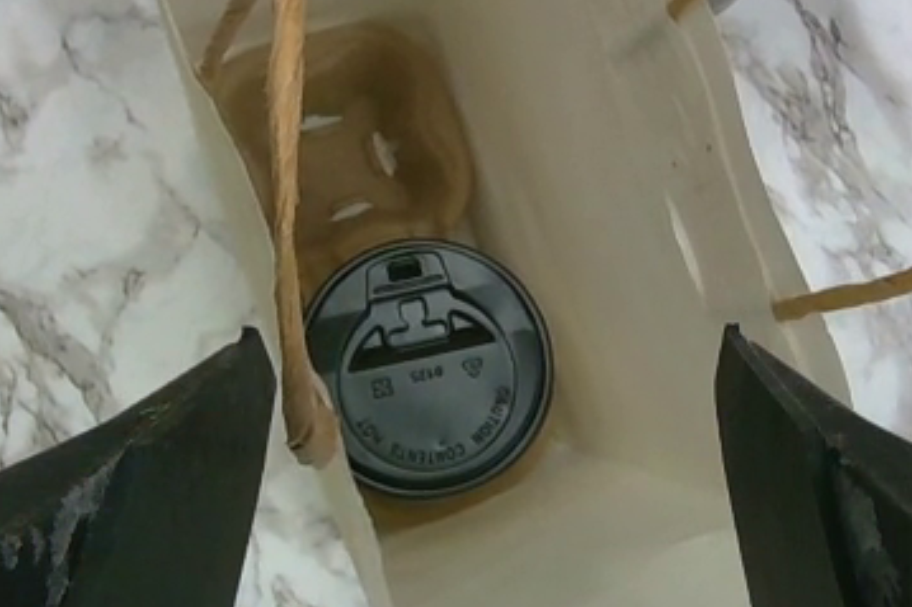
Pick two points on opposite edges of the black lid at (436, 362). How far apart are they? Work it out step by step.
Real size: about 8.4 cm
Opposite edges: (393, 246), (480, 482)
Size in the image = sqrt((480 - 393)^2 + (482 - 246)^2) = 252 px
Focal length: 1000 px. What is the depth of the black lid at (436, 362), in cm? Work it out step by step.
Depth = focal length * real size / size in the image = 1000 * 8.4 / 252 = 33.3 cm
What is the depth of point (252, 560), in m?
0.45
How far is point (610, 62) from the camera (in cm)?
27.9
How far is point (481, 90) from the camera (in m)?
0.40
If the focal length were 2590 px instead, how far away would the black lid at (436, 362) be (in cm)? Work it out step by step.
Depth = focal length * real size / size in the image = 2590 * 8.4 / 252 = 86.3 cm
